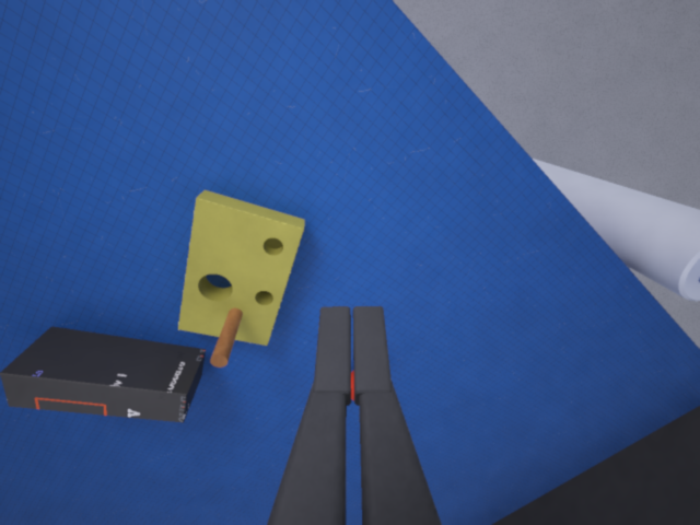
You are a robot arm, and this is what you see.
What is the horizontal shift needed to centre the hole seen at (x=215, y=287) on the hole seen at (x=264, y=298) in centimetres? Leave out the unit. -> 4.2
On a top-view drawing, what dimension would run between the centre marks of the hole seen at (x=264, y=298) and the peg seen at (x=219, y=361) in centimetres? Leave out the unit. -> 3.2
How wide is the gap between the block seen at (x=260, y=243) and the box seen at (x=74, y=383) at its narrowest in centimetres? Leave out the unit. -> 4.0
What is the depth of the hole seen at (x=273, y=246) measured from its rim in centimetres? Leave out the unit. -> 1.3
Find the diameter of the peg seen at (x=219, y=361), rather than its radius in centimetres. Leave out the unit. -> 1.3
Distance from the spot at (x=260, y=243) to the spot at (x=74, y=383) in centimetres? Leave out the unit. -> 19.6
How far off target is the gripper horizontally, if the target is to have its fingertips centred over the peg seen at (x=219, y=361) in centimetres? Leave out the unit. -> 15.1
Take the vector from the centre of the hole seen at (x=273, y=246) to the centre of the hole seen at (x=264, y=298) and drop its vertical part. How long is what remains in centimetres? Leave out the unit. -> 5.3
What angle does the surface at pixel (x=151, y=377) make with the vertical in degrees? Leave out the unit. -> 0
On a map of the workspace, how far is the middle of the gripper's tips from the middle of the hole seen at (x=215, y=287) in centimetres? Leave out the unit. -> 13.8
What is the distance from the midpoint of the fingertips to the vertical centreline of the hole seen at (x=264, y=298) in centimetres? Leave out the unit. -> 12.3
